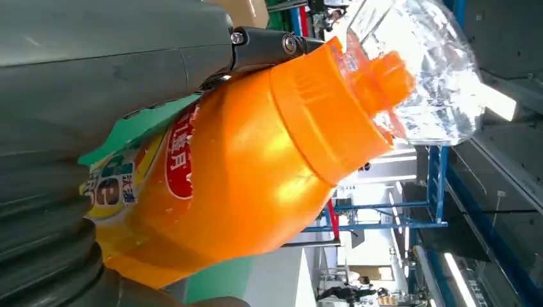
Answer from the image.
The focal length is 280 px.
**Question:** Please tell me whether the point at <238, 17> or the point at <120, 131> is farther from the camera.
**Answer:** The point at <238, 17>.

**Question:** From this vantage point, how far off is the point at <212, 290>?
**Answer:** 25.9 inches.

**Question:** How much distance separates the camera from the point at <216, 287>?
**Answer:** 26.7 inches.

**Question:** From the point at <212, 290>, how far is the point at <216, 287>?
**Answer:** 0.8 inches.

